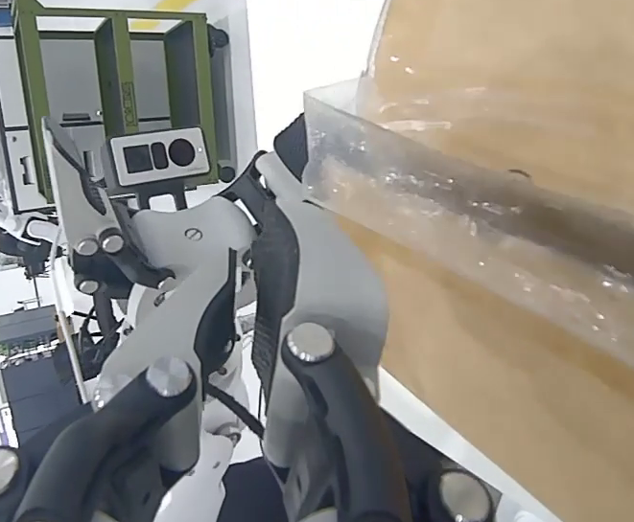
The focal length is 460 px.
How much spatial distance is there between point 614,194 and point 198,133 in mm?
234

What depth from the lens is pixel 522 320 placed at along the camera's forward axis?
0.160 metres

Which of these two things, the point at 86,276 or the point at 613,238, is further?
the point at 86,276

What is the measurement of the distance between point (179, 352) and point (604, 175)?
0.370 feet

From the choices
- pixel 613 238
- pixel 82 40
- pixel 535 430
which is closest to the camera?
pixel 613 238

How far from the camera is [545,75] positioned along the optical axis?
0.441ft

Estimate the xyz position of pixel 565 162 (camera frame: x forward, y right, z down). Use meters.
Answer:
(0.132, 0.064, -0.026)

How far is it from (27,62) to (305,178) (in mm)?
1525

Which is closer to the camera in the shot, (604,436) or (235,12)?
(604,436)

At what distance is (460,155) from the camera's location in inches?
6.05

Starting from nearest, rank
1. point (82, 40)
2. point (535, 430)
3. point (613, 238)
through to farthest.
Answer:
1. point (613, 238)
2. point (535, 430)
3. point (82, 40)

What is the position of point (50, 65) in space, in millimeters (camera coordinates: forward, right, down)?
(1543, -1018, -744)

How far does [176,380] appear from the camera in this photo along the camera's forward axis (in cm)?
8.4

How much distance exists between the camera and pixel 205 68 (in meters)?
1.583

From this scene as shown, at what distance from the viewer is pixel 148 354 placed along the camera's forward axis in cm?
9.1

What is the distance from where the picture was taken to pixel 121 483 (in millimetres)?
75

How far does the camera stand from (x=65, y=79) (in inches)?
62.60

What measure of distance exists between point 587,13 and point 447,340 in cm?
11.9

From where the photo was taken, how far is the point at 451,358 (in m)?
0.196

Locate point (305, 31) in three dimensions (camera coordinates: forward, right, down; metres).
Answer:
(0.469, -0.016, -0.237)

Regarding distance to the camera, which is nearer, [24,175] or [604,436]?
[604,436]

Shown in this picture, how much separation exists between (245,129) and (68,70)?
72.3cm
